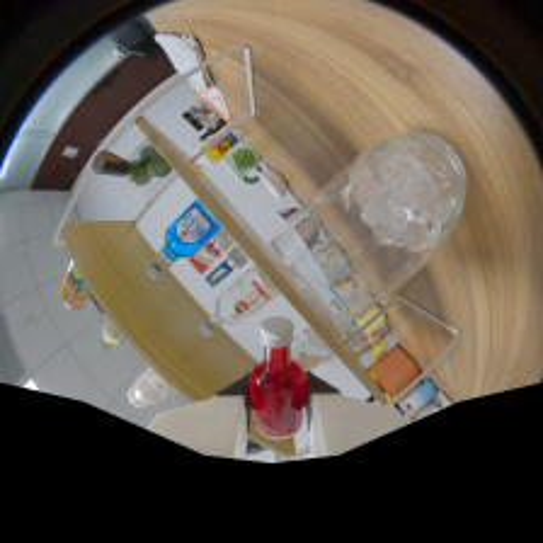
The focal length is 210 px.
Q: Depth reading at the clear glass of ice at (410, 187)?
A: 7.7 centimeters.
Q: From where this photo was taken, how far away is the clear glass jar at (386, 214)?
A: 8.0 centimeters.
